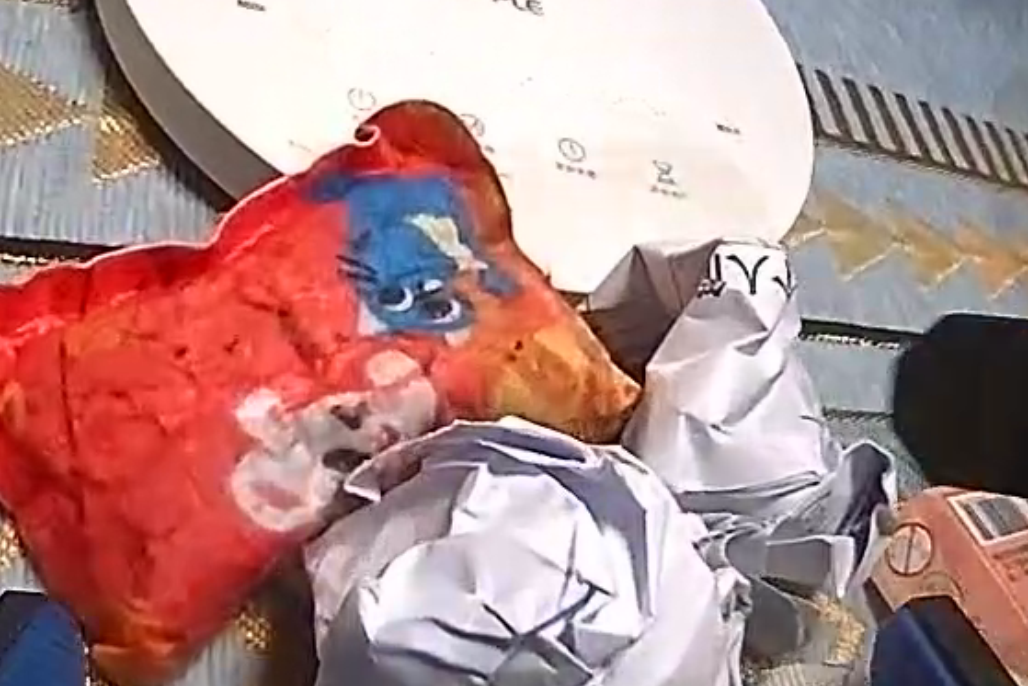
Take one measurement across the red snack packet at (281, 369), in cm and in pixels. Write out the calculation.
Physical size ~ 7.8 cm
Endpoints: (14, 518), (512, 242)
Size in pixels = sqrt((512 - 14)**2 + (518 - 242)**2) = 569 px
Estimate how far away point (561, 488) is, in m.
0.113
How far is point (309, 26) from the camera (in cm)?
19.1
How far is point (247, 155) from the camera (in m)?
0.172
